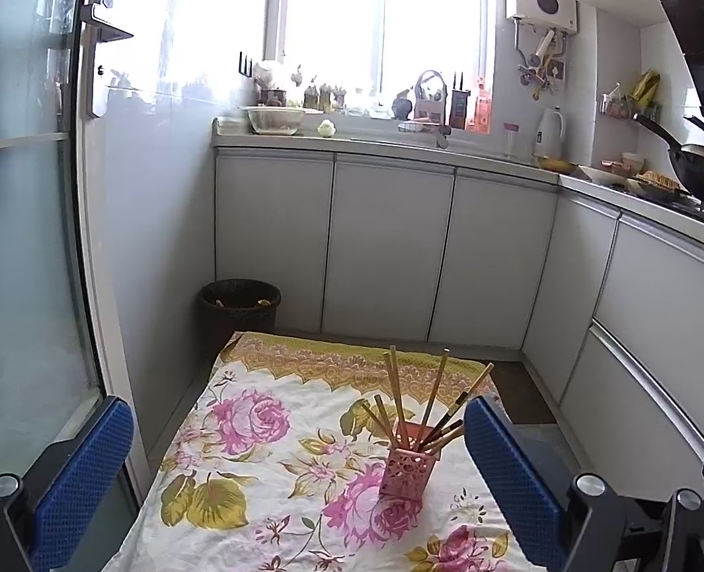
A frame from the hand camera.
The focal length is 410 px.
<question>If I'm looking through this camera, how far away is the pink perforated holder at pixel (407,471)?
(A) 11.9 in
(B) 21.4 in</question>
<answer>B</answer>
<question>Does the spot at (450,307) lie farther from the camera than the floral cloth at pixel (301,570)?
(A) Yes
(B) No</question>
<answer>A</answer>
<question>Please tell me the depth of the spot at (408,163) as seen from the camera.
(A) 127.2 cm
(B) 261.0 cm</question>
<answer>A</answer>
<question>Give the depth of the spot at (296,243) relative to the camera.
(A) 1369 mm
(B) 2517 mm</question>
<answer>A</answer>
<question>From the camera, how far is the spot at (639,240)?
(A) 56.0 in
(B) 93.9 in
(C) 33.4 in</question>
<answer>C</answer>
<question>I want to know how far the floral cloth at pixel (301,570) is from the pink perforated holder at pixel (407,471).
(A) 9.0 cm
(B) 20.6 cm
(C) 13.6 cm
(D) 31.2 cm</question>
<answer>B</answer>
